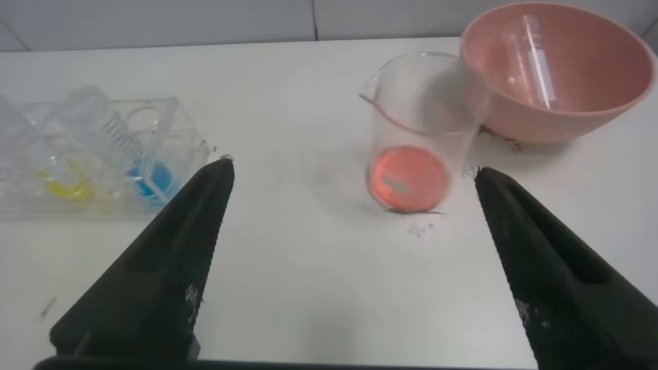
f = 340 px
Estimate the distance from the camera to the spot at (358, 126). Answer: Estimated at 0.347 m.
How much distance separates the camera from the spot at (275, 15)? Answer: Approximately 0.406 m.
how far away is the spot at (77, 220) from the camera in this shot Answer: 0.306 m or so.
